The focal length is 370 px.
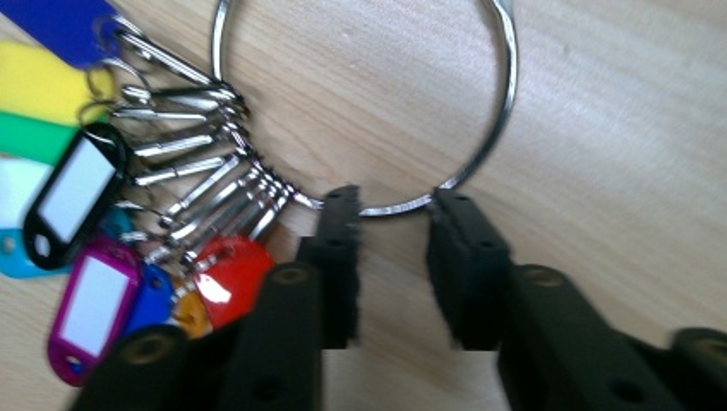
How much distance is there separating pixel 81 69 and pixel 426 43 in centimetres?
10.1

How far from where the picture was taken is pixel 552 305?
6.3 centimetres

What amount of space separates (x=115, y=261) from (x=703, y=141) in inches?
6.84

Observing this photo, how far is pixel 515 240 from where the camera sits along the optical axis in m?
0.111

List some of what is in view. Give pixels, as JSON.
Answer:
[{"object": "shiny steel key ring", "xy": [364, 103]}]

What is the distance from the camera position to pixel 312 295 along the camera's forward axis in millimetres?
66

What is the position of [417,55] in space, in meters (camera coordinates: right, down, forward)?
(0.016, -0.044, 0.109)

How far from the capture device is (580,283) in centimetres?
11.1

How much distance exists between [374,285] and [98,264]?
82mm

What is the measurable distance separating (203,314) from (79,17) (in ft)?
0.309

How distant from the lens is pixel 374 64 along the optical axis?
0.110m

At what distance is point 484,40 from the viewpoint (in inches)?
4.22

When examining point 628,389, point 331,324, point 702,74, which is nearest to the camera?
point 628,389

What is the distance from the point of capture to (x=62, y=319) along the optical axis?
0.111 metres

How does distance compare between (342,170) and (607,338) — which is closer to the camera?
(607,338)

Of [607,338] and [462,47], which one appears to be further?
[462,47]

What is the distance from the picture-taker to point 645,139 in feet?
0.350

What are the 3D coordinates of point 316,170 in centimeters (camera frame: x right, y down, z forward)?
(-1.4, -1.1, 11.3)
